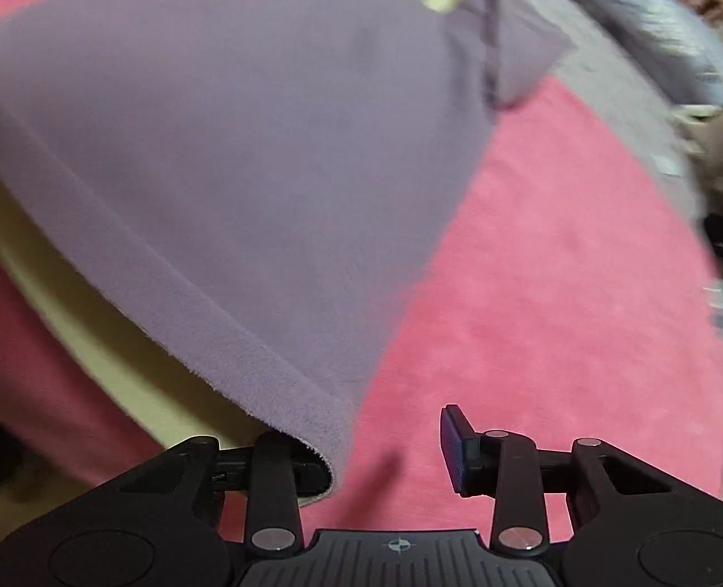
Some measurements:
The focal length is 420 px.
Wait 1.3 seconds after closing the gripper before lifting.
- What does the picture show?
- A two-fingered gripper is at the edge of a soft piece of fabric spread over a bright cloth, with blurry items in the background.
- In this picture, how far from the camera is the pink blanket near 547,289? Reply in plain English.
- The distance from the camera to the pink blanket near 547,289 comes out to 27.8 cm.
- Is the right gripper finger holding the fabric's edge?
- No, the fabric's edge is at the left finger, and the right finger is clear of it.
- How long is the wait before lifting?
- 1.3 seconds
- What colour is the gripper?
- Black
